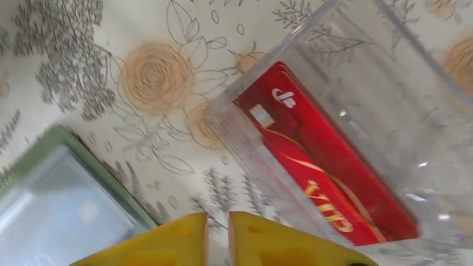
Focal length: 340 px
Input: Need the red card's length. Report lengths in m.
Output: 0.086 metres
Input: Let me know the depth of the red card. Report lengths in m.
Output: 0.144 metres
